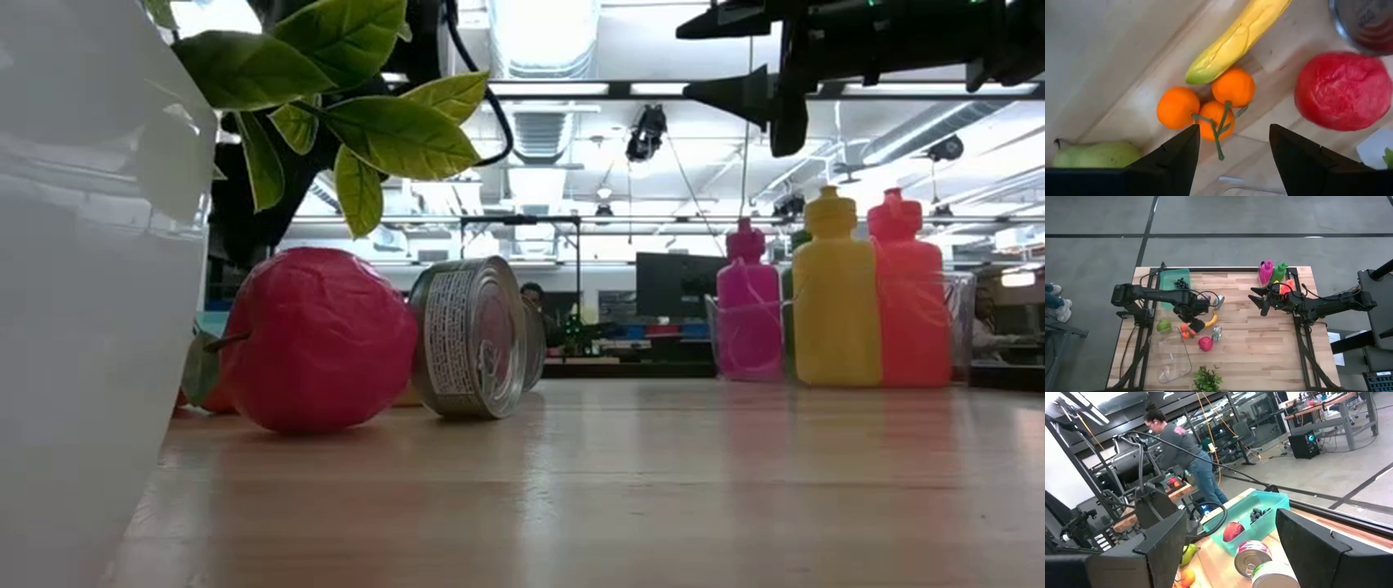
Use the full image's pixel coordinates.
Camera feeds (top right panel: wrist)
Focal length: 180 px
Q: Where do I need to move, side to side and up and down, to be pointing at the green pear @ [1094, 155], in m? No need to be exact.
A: 0.14 meters left; 0.06 meters down
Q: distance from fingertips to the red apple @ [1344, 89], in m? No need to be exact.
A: ~0.10 meters
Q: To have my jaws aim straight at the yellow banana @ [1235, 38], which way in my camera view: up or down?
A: Up
